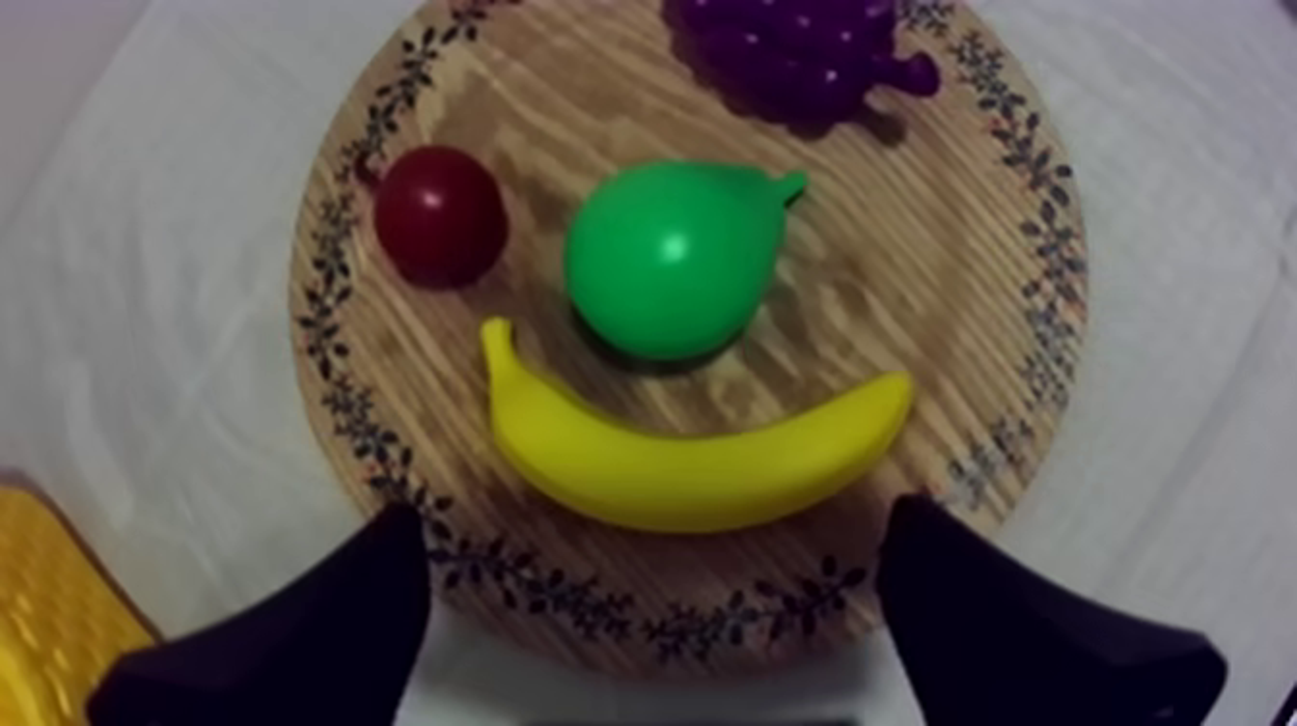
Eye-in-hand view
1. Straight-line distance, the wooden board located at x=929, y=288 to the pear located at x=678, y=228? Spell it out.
Eleven centimetres.
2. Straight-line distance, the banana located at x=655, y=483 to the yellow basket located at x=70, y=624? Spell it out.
Twenty-seven centimetres.
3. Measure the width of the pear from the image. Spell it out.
Seven centimetres.
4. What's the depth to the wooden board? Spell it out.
Twenty-seven centimetres.
